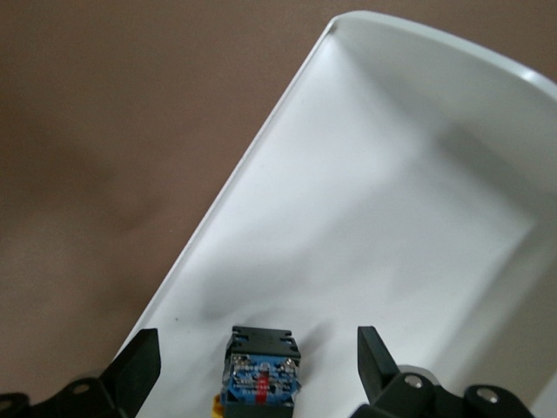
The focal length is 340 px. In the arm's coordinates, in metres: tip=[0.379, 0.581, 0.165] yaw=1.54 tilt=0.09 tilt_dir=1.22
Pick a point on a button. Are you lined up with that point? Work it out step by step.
Button: at (261, 370)
Spot straight below the gripper: (258, 333)
Offset right in the image: about 0.001 m
Offset up in the image: about -0.011 m
Image right, in the arm's axes = (cos(yaw), sin(yaw)) = (cos(1.54), sin(1.54)) = (0.031, 1.000)
Image up, in the arm's axes = (-sin(yaw), cos(yaw)) = (-1.000, 0.031)
Move = offset right * image right + offset up * image up = 0.001 * (0.031, 1.000) + (-0.011) * (-1.000, 0.031) = (0.011, 0.001) m
Goal = tip + move = (0.379, 0.581) + (0.011, 0.001) = (0.390, 0.582) m
Distance to move = sqrt(0.011^2 + 0.001^2) = 0.011 m
Lined up (within 0.02 m)? 0.011 < 0.02, so yes
